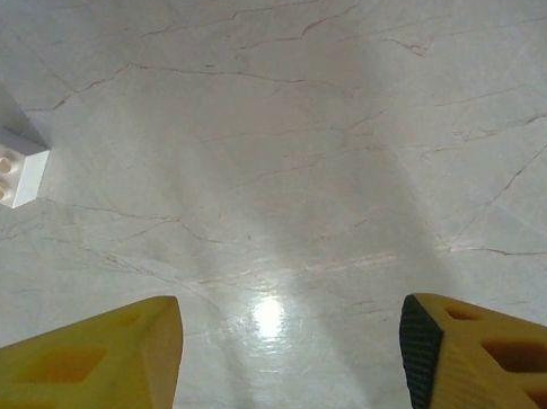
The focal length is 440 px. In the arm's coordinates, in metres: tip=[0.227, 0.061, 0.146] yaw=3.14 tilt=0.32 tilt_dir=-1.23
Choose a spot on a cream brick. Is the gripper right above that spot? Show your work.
Cream brick: pixel (7, 168)
Where the gripper would land: (320, 179)
Gap right in the picture ≈ -0.158 m
Gap up in the picture ≈ 0.009 m
Picture right, in the arm's axes = (cos(yaw), sin(yaw)) = (cos(3.14), sin(3.14)) = (-1.000, 0.002)
Picture up, in the arm's axes = (-sin(yaw), cos(yaw)) = (-0.002, -1.000)
Move = gap right × picture right + gap up × picture up = -0.158 × (-1.000, 0.002) + 0.009 × (-0.002, -1.000) = (0.158, -0.009) m
Goal = tip + move = (0.227, 0.061) + (0.158, -0.009) = (0.385, 0.052) m
Length of the move = √(0.158² + (-0.009)²) = 0.158 m
Lined up (within 0.02 m)? 0.158 ≥ 0.02, so no
